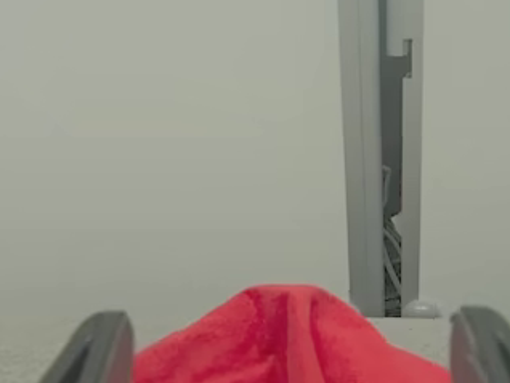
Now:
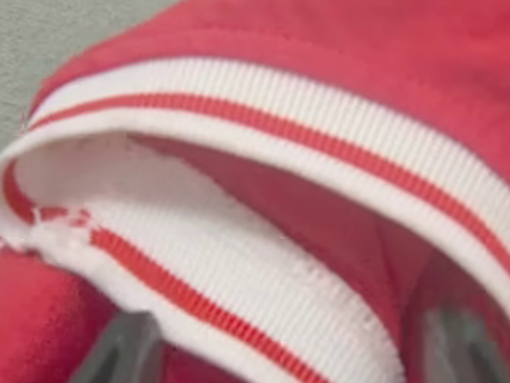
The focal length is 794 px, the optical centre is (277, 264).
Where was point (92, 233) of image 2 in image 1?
out of view
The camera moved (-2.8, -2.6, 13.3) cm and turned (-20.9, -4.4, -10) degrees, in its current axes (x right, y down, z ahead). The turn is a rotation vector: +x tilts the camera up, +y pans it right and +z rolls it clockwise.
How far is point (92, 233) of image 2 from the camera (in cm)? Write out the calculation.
In image 1: out of view, so can't triangulate
Depth: about 10.7 cm
